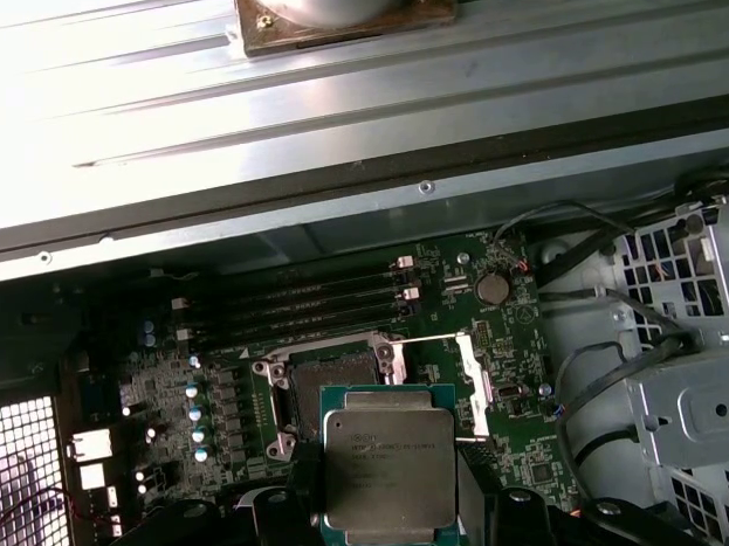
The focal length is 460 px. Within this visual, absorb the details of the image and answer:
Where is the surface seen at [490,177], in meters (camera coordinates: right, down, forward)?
(0.044, -0.034, 0.163)

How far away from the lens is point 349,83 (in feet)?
1.079

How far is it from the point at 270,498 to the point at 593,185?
0.215 m

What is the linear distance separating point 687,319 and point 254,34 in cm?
33.3

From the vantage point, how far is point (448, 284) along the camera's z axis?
308 millimetres

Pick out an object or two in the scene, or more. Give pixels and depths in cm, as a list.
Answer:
- cpu cover [473,386]: 30.0 cm

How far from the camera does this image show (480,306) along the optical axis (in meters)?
0.306

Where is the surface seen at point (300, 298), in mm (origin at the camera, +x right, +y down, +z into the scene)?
(-43, 17, 307)

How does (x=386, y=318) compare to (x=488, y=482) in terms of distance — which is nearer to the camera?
(x=488, y=482)

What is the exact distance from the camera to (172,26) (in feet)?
1.105

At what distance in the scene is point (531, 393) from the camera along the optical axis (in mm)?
300

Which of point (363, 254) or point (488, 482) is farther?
point (363, 254)

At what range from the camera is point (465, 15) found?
33.2 centimetres

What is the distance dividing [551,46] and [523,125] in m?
0.063

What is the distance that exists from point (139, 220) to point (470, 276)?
210 mm

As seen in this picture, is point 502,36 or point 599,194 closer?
point 599,194

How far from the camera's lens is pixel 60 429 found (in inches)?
10.56

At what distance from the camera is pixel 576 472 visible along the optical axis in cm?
29.0
